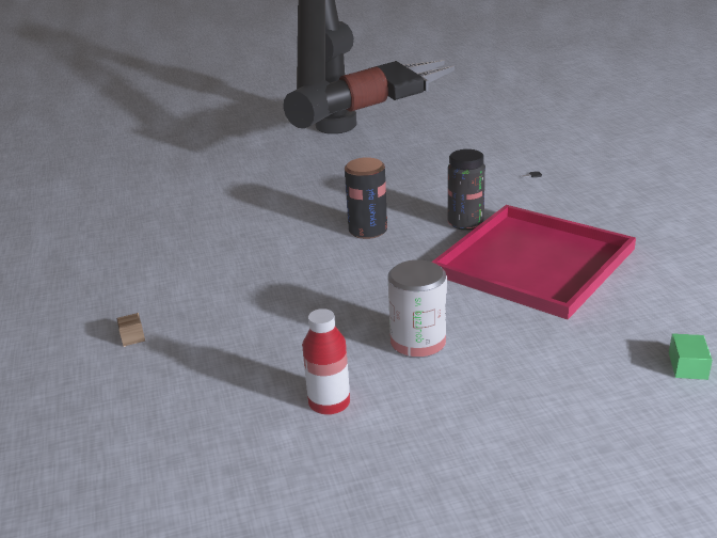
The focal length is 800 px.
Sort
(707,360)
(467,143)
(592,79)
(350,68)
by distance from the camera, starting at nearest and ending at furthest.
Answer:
(707,360), (467,143), (592,79), (350,68)

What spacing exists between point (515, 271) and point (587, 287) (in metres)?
0.118

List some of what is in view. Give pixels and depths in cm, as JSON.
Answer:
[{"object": "tray", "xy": [536, 259], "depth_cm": 124.2}, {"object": "block", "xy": [689, 357], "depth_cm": 97.3}, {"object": "can", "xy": [366, 198], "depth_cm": 129.3}, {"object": "bottle", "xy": [325, 364], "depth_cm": 92.3}]

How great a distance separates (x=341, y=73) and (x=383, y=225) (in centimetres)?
52.4

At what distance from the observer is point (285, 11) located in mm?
2817

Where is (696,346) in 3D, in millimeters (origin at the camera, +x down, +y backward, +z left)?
(94, -991, -409)

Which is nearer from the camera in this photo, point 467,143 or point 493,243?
point 493,243

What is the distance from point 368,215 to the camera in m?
1.309

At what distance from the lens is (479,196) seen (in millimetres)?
1313

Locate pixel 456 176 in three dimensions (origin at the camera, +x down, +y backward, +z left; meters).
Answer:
(-0.149, -1.295, -0.157)

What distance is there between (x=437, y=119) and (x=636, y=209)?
0.569 metres

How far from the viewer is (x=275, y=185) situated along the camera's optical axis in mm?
1544

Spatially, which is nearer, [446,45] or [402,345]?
[402,345]

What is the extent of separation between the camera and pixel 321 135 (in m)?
1.759

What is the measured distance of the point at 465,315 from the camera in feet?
3.700

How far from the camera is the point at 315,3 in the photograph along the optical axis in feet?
5.041

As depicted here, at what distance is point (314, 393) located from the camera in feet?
3.120

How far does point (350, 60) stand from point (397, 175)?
807 mm
